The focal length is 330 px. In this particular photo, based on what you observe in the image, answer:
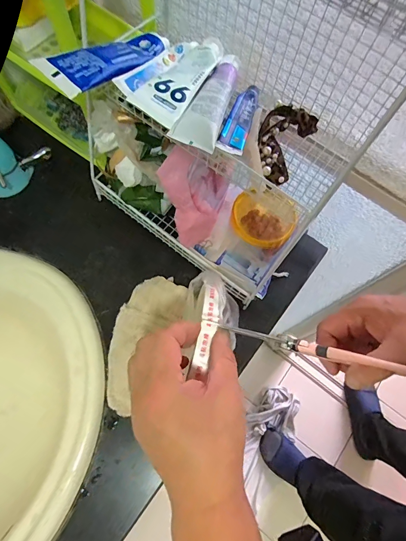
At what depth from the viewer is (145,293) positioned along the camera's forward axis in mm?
484

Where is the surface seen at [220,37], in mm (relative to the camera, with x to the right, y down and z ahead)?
(21, -280, 401)

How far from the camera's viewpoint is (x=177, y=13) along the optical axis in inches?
16.24

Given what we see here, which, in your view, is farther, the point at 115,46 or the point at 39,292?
the point at 39,292

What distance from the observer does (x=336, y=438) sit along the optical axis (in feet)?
3.80

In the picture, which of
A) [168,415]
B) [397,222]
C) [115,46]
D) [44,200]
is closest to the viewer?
[168,415]

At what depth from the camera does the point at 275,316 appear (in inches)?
20.73

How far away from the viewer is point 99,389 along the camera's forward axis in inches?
17.84

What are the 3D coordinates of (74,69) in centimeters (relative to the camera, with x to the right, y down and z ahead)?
(-12.1, -18.9, 31.4)

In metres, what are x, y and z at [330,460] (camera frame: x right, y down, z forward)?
(0.432, 0.641, 1.128)

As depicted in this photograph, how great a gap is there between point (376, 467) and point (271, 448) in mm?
352

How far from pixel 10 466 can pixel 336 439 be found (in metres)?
1.02

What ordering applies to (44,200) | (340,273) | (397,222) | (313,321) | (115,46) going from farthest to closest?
(313,321) → (340,273) → (44,200) → (397,222) → (115,46)

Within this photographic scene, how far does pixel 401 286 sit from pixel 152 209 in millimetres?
391

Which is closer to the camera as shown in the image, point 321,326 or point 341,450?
point 321,326

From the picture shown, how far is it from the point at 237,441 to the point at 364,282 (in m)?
0.44

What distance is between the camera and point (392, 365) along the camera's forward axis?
293mm

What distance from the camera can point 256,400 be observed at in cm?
120.2

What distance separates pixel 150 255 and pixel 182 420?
1.075ft

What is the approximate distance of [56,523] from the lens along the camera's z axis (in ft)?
1.32

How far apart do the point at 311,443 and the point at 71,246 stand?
1054mm

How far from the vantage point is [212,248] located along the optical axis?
0.49 m

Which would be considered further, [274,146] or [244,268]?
[244,268]
